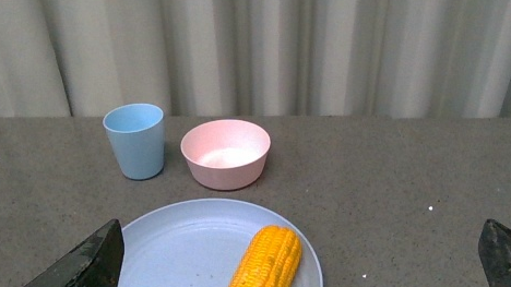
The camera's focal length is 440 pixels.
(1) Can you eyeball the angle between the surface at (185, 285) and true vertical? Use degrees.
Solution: ~88°.
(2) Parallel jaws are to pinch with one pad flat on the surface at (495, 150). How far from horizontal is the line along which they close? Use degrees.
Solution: ~90°.
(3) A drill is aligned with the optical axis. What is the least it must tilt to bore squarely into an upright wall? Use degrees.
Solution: ~32°.
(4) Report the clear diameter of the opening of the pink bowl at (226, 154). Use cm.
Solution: ~11.4 centimeters.
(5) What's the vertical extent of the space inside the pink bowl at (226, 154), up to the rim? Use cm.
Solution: ~4.0 centimeters.
